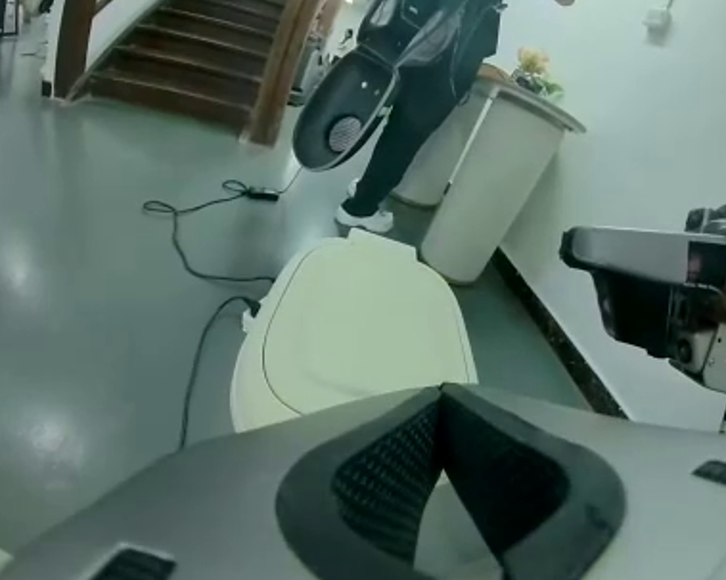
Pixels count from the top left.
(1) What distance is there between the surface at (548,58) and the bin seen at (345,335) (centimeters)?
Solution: 160.8
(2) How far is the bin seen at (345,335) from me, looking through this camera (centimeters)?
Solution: 26.5
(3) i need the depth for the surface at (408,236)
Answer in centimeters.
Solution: 133.4
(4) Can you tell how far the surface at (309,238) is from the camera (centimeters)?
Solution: 109.8
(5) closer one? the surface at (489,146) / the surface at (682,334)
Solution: surface at (682,334)
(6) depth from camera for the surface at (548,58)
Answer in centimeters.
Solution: 92.9
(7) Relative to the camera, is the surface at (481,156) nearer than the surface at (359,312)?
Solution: no
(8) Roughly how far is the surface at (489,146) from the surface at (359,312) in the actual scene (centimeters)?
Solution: 84.5
